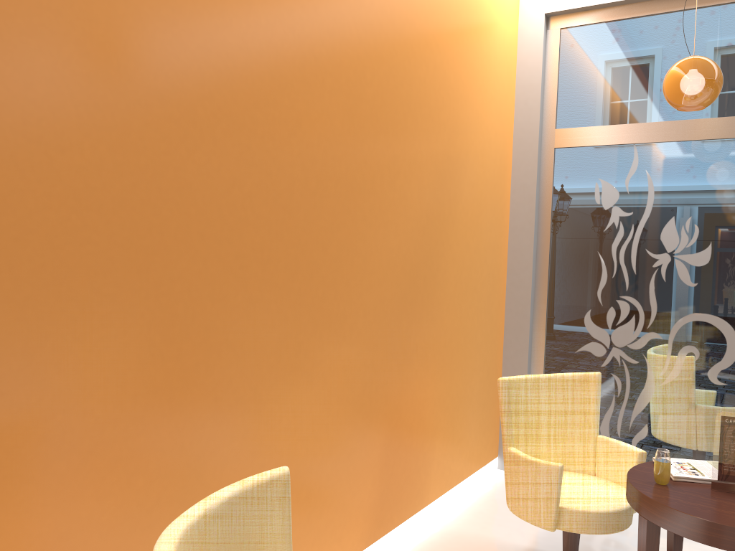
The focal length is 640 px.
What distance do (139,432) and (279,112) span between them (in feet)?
4.30

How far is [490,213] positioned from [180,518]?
11.6 ft

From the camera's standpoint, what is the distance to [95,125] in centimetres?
184

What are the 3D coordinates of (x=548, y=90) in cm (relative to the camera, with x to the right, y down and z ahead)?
(138, -141, 485)

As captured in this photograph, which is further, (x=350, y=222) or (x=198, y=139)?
(x=350, y=222)

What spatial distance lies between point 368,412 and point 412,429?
54 centimetres

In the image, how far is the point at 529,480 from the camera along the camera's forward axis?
3.06 meters

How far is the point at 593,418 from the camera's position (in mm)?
3529

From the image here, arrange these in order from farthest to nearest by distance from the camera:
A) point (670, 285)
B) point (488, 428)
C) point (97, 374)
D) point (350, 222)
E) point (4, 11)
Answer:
point (488, 428)
point (670, 285)
point (350, 222)
point (97, 374)
point (4, 11)

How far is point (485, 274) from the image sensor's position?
4.55 metres

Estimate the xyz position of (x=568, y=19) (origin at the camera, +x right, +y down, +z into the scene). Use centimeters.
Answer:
(150, -192, 477)

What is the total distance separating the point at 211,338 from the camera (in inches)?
89.6

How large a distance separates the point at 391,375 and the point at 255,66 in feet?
5.81

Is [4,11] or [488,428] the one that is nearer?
[4,11]

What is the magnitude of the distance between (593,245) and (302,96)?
2.85 metres

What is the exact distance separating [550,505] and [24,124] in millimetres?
2646

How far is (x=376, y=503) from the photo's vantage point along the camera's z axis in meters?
3.36

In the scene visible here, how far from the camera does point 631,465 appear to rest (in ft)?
10.8

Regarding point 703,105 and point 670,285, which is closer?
point 703,105

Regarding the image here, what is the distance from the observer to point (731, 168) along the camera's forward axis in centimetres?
423

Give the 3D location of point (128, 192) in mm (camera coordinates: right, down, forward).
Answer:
(-732, -254, 1947)

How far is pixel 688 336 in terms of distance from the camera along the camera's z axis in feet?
14.3

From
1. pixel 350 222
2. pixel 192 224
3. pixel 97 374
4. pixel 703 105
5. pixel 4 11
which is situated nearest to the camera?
pixel 4 11
